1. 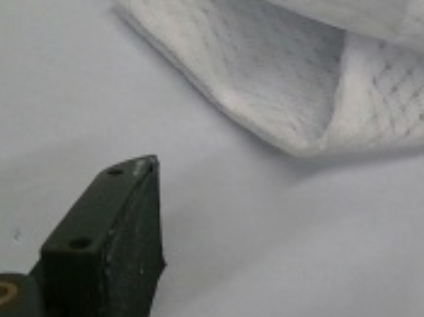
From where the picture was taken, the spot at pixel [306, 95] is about 158 mm away.
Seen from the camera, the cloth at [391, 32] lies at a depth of 147 mm.
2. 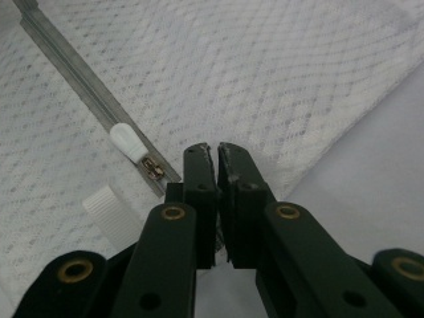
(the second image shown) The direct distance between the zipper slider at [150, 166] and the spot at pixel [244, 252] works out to 49 mm.
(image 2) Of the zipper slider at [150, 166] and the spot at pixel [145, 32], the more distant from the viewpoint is the spot at pixel [145, 32].
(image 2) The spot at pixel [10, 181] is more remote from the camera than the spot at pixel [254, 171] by 41 mm.
